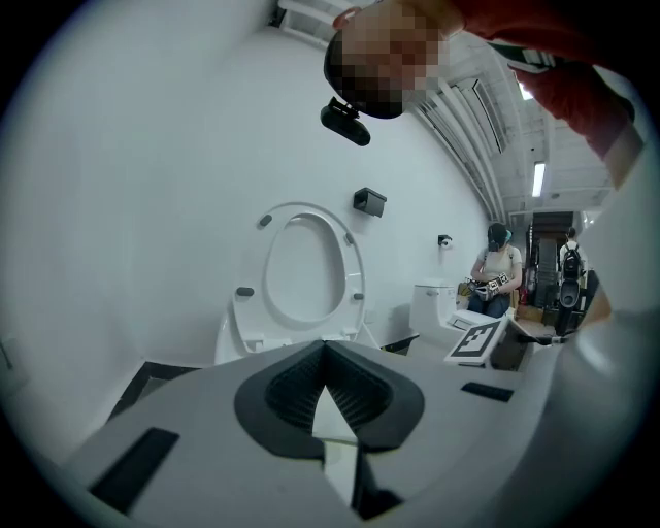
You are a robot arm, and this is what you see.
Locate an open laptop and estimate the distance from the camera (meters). I don't see the open laptop anywhere in the frame.
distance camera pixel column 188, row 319 Pixel column 188, row 319 sits about 0.507 metres away.
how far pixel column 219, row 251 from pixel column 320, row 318 Somewhere around 0.500 metres.
